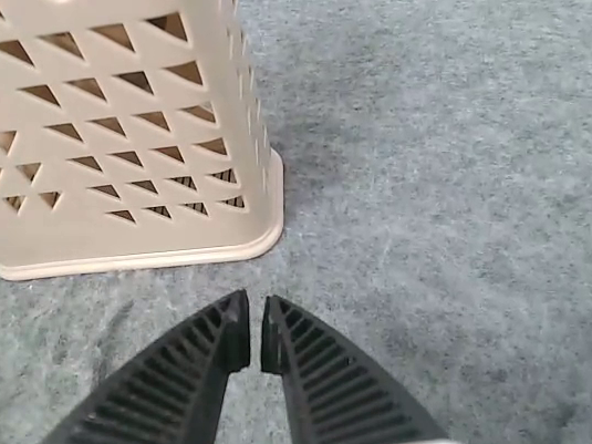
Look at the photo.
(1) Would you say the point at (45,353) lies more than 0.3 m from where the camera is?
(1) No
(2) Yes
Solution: (1) No
